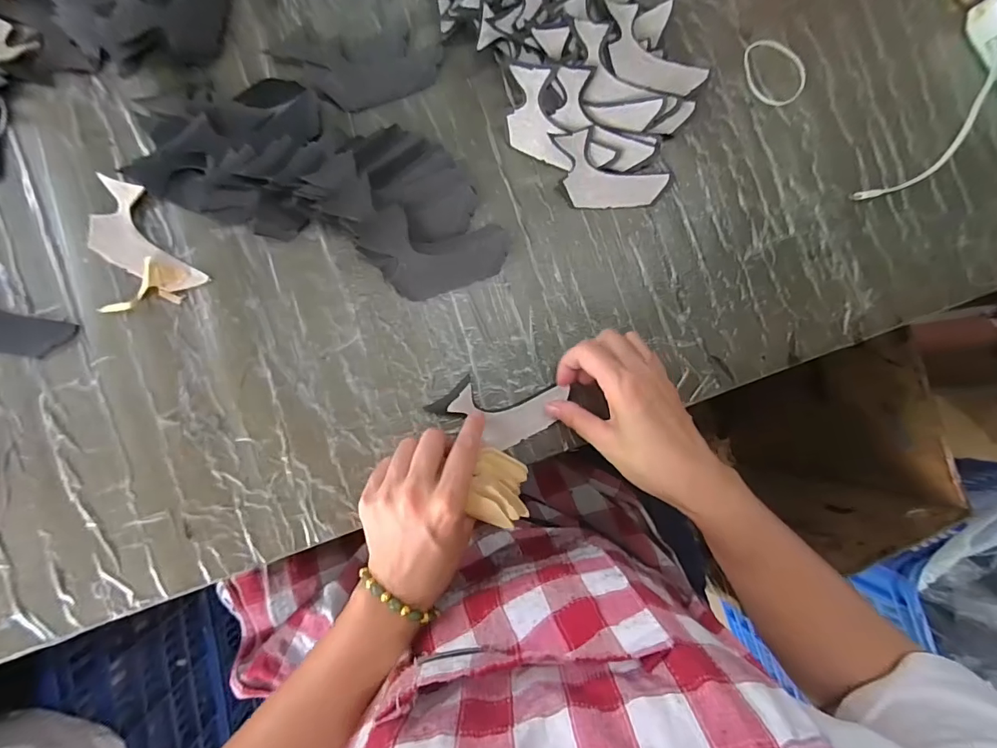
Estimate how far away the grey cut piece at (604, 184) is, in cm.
38.8
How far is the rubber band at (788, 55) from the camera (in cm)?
41.7
